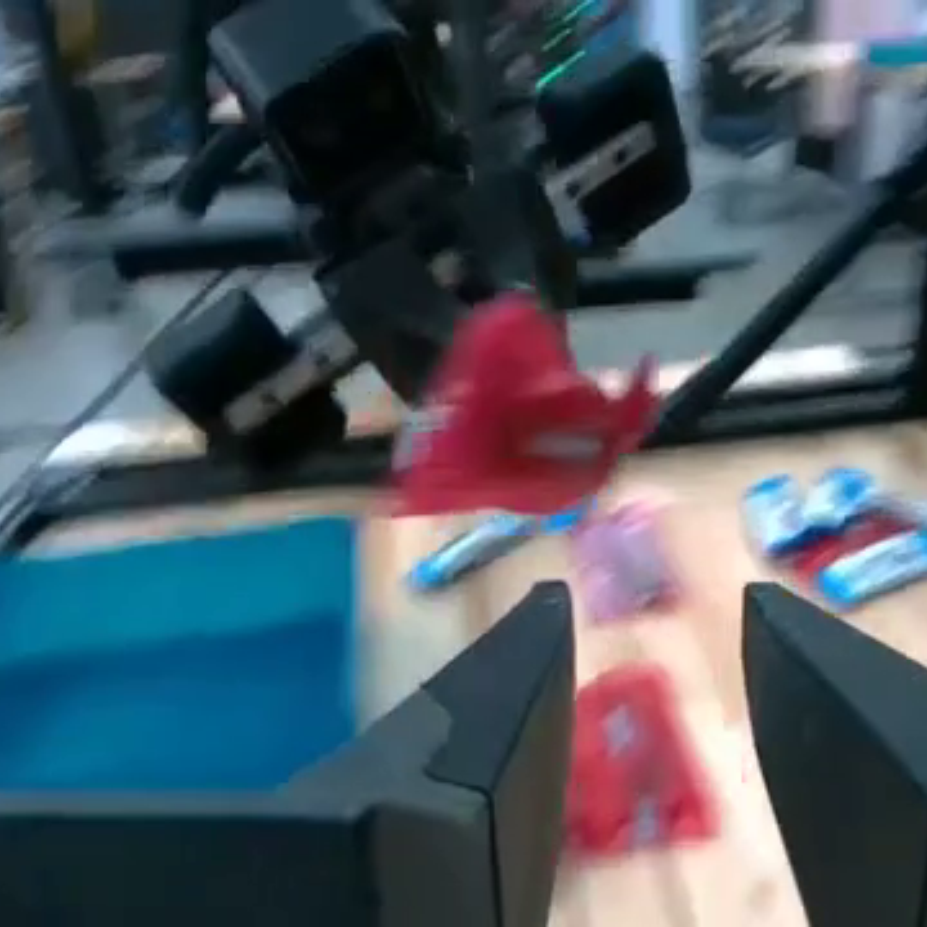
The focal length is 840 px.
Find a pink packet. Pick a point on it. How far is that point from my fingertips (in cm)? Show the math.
Where the fingertips would meet: pixel (661, 617), depth ≈ 11.0 cm
Pink packet: pixel (624, 570), depth ≈ 54.1 cm
Ahead = object depth − fingertip depth = 54.1 − 11.0 = 43.1 cm
Right of the fingertips ≈ 1.6 cm
Down from the fingertips ≈ 4.5 cm
Straight-line distance = √(ahead² + right² + down²) = √(43.1² + 1.6² + 4.5²) = 43.4 cm
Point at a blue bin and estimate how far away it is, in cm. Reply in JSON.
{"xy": [140, 668], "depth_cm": 48.4}
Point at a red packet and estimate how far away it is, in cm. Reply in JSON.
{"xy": [637, 789], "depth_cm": 38.2}
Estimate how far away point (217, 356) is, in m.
0.239
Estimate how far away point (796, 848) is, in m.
0.086
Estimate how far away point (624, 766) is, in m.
0.393
